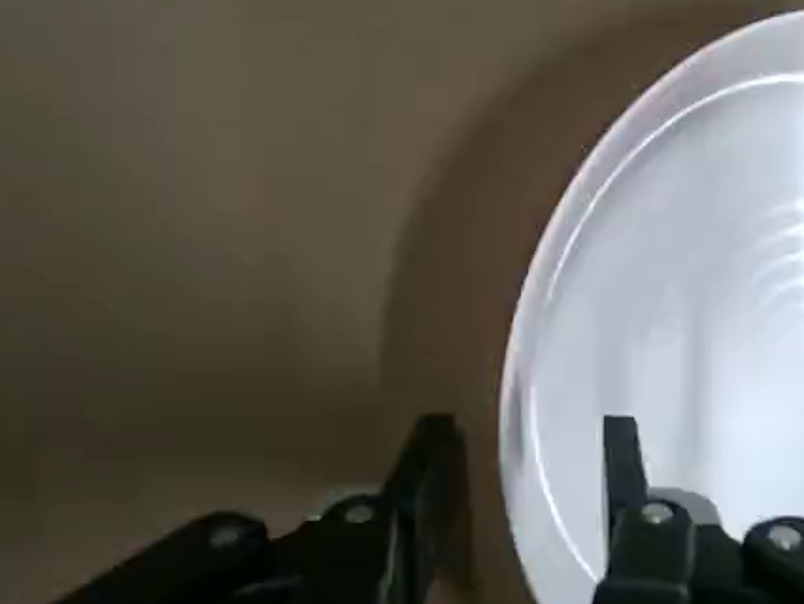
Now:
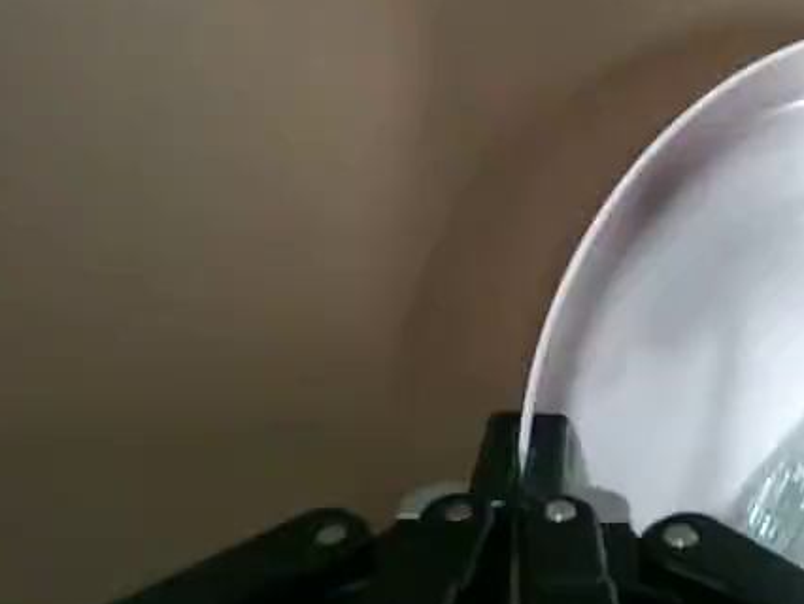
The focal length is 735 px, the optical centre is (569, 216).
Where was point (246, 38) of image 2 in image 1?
[349, 72]
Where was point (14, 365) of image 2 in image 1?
[118, 370]
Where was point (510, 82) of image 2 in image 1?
[576, 122]
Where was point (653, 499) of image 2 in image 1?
hidden
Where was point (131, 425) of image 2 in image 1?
[221, 430]
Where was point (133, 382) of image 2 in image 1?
[226, 389]
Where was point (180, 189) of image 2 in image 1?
[281, 209]
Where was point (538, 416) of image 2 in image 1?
on the gripper
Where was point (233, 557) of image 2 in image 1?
on the gripper
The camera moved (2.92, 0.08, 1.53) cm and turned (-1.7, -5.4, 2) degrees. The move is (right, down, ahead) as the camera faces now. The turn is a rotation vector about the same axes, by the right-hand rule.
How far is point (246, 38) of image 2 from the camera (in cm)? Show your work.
In image 1: (349, 72)
Lens distortion: small
Without the rotation = (349, 72) rotated by (1.7, 5.4, -2) degrees = (416, 59)
Disparity in x = 416 - 246 = 170 px
Pixels from centre = 416 - 569 = -153 px
Depth = (focal length * move right - pixels from centre * move ahead) / disparity = (735 * 2.92 - (-153) * 1.53) / 170 = (2146.2 - (-234.09)) / 170 = 2380.29 / 170 = 14.0 cm
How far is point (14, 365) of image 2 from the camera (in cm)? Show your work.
In image 1: (118, 370)
Lens distortion: small
Without the rotation = (118, 370) rotated by (1.7, 5.4, -2) degrees = (215, 354)
Disparity in x = 215 - 14 = 201 px
Pixels from centre = 215 - 569 = -354 px
Depth = (focal length * move right - pixels from centre * move ahead) / disparity = (735 * 2.92 - (-354) * 1.53) / 201 = (2146.2 - (-541.62)) / 201 = 2687.82 / 201 = 13.4 cm
